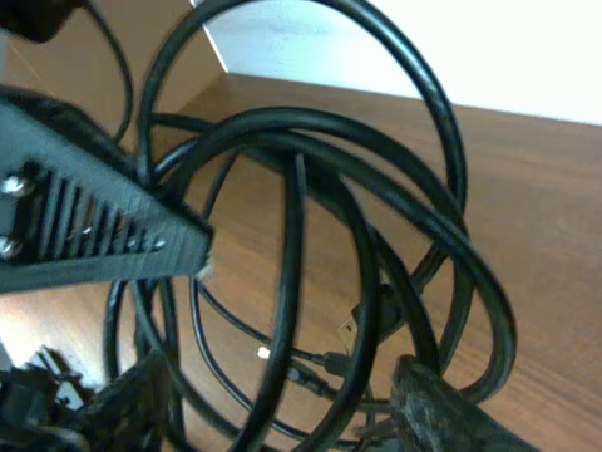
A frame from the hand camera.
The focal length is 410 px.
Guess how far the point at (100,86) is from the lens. About 88.5 cm
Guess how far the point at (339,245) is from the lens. About 60.3 cm
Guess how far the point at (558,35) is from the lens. About 55.5 cm
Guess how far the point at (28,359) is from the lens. About 64.5 cm
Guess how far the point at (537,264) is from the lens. About 49.4 cm
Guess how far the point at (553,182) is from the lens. About 56.1 cm
